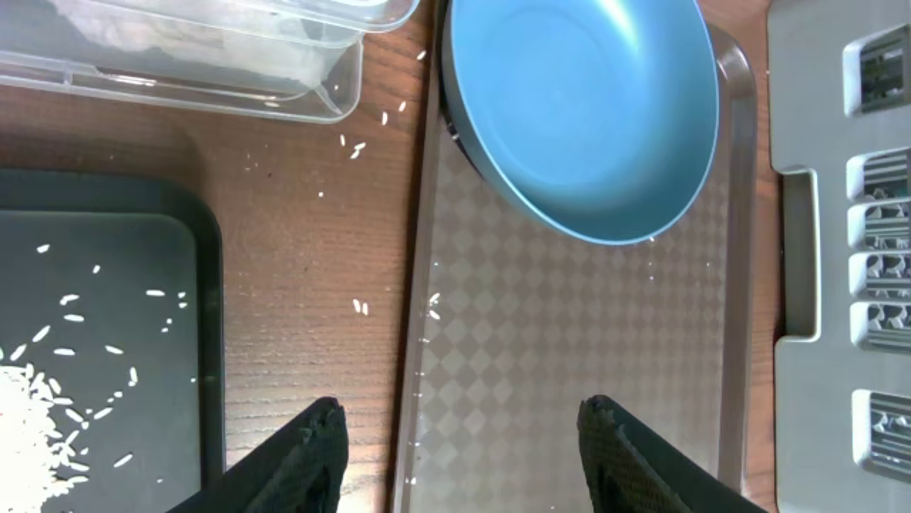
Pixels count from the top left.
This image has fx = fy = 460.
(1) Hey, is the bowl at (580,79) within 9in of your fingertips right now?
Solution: Nope.
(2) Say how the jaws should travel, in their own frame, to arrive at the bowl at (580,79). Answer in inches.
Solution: 3.2in right, 1.7in up, 10.4in forward.
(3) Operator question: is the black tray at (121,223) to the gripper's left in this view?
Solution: Yep.
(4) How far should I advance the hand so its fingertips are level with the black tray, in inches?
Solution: 4.3in.
